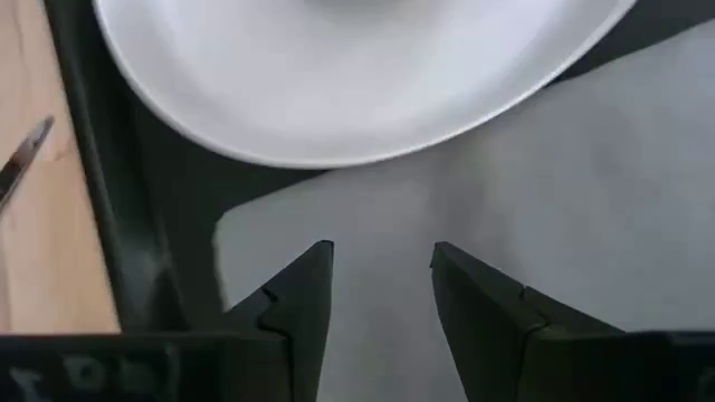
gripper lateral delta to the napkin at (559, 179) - right: 6 centimeters
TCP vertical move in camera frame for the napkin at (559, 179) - up
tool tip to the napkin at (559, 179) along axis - 3 centimeters
